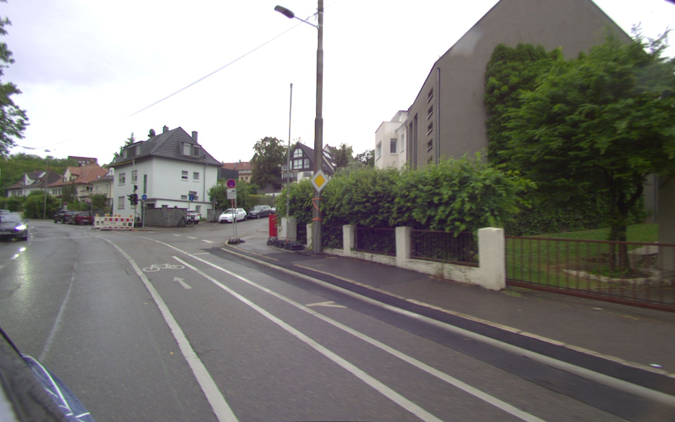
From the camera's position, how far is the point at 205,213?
40.5 meters

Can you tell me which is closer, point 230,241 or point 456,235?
point 456,235

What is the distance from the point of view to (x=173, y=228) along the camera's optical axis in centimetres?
3172

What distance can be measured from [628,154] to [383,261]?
590 centimetres

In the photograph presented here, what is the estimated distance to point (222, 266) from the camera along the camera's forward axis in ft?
33.0

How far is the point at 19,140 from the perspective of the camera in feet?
112

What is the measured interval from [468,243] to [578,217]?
11057 millimetres

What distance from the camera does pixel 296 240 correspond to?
547 inches

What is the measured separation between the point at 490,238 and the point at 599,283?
3.54m

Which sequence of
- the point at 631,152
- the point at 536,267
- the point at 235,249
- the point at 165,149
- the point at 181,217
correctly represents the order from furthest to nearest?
the point at 165,149 → the point at 181,217 → the point at 235,249 → the point at 536,267 → the point at 631,152

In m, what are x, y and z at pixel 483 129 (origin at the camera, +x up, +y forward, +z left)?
(3.61, 16.33, -7.05)

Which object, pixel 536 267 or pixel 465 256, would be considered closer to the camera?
pixel 465 256

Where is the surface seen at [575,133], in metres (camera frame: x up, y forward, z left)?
(1.77, 8.43, -5.84)

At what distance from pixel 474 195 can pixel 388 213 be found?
8.88 ft

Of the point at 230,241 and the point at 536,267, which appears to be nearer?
the point at 536,267

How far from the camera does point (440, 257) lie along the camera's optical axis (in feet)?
28.4

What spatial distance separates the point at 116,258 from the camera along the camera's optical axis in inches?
463

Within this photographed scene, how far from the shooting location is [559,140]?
8.18 metres

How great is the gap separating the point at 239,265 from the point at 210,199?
3695 cm

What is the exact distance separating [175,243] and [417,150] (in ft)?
46.1

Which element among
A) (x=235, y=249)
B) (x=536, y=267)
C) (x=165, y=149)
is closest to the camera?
(x=536, y=267)

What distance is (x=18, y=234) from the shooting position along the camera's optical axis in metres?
18.6

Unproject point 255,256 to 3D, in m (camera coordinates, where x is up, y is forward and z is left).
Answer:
(-1.55, 12.00, 2.62)
